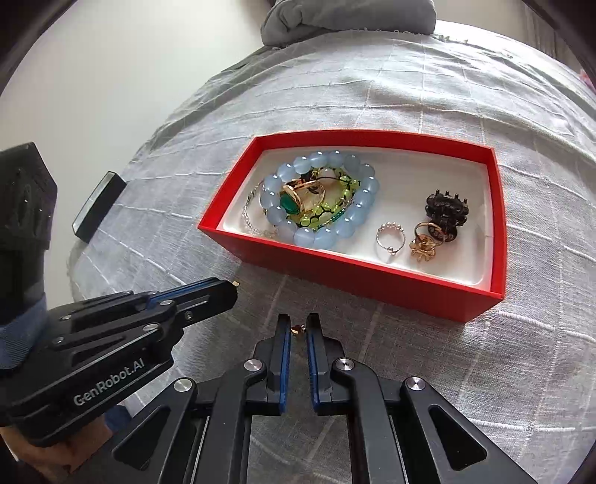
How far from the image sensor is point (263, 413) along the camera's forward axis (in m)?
0.07

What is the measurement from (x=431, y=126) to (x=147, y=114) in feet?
4.59

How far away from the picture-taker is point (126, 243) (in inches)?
11.92

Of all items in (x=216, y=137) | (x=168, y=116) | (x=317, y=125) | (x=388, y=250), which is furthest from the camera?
(x=168, y=116)

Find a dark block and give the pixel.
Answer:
(99,205)

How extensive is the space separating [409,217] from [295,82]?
377mm

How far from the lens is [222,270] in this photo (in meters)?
0.20

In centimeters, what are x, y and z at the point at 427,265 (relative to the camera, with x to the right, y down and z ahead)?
(6.4, 0.2, 10.1)

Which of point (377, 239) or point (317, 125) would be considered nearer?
point (377, 239)

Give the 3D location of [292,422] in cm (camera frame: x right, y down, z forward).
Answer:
(-0.4, 10.4, 12.3)

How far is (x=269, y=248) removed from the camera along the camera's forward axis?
0.402 ft

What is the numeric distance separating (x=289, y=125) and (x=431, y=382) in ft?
1.00

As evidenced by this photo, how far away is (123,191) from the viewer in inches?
16.22

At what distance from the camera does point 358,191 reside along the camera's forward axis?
12.7 cm

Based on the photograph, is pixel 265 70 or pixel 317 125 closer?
pixel 317 125

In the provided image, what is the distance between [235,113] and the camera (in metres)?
0.35

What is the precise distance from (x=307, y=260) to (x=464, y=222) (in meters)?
0.09

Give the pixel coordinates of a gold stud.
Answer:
(297, 328)

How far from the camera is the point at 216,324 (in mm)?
175
